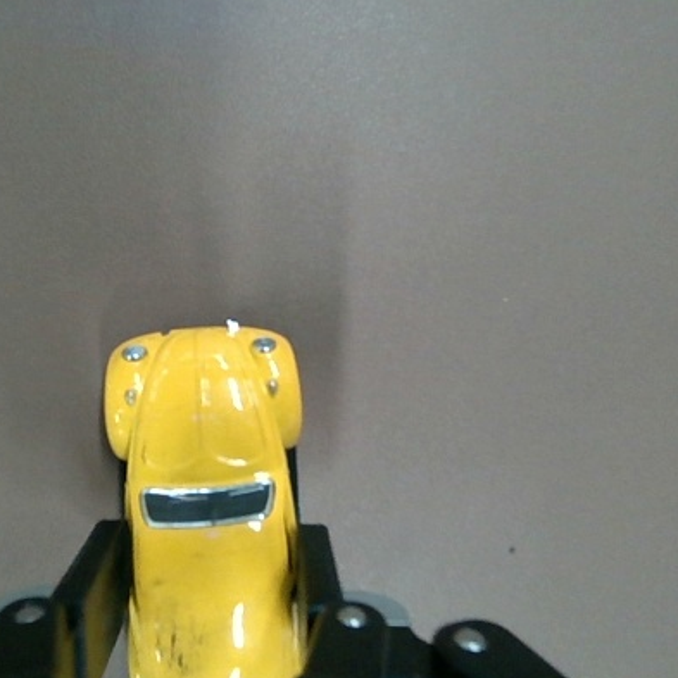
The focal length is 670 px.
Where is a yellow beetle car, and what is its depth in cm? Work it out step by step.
Position in the image: (202, 401)
Endpoints: (130, 526), (295, 526)
Size in pixels = 295 - 130 = 165 px
Real size ≈ 3.5 cm
Depth = focal length · real size / size in pixels = 670 · 3.5 / 165 = 14.2 cm
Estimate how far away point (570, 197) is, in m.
0.178
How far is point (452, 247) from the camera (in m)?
0.177
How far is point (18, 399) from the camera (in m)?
0.171
